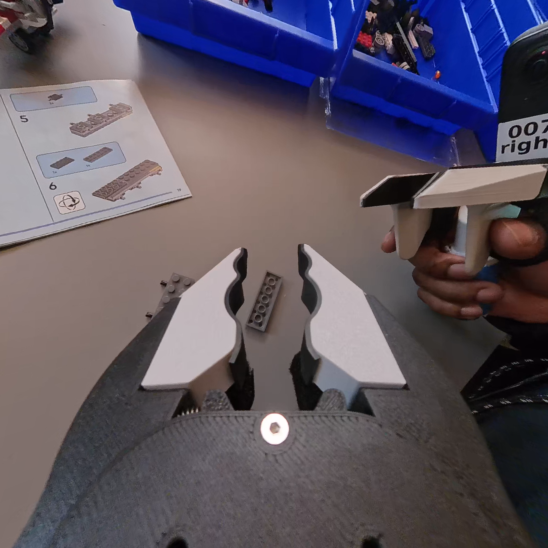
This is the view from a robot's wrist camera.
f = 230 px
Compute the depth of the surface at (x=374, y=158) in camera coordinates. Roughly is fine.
Somewhere near 28cm.

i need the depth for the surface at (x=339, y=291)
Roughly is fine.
It's roughly 10cm from the lens.

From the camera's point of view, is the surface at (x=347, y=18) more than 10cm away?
Yes

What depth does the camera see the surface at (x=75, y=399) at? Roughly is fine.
It's about 14cm away.

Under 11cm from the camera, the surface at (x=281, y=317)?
No

